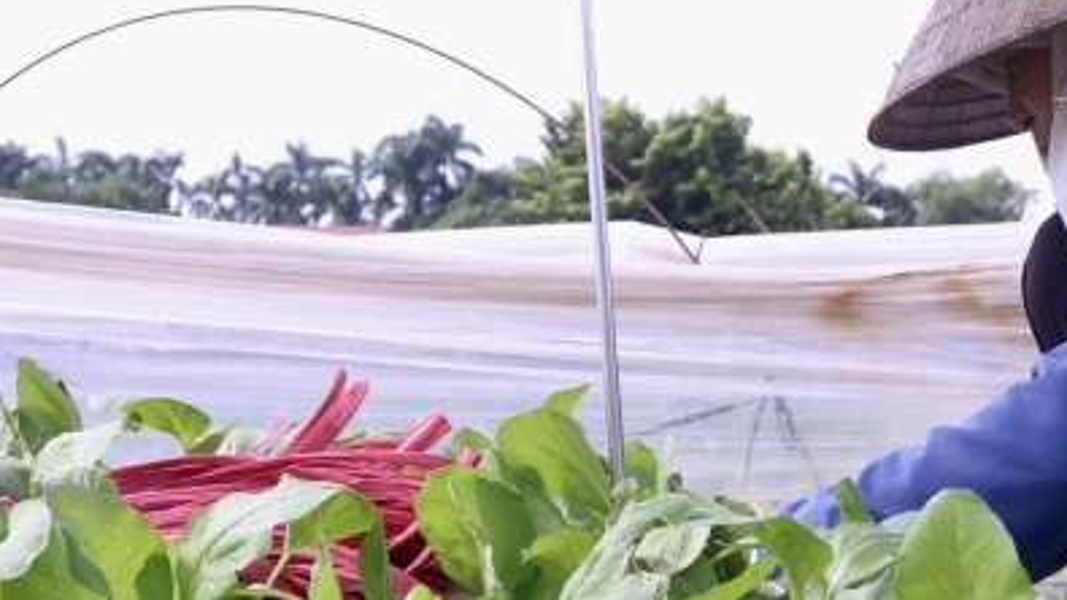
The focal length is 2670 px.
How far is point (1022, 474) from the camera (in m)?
2.142
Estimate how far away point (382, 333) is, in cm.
347.7
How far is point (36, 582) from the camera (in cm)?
158.5
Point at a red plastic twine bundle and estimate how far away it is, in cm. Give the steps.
Position in the image: (322, 463)
Endpoints: (112, 471), (447, 577)
Size in the image = √((447 − 112)² + (577 − 471)²) = 351 px
Real size ≈ 25.7 cm
Depth = focal length × real size / size in the image = 2670 × 25.7 / 351 = 195.5 cm
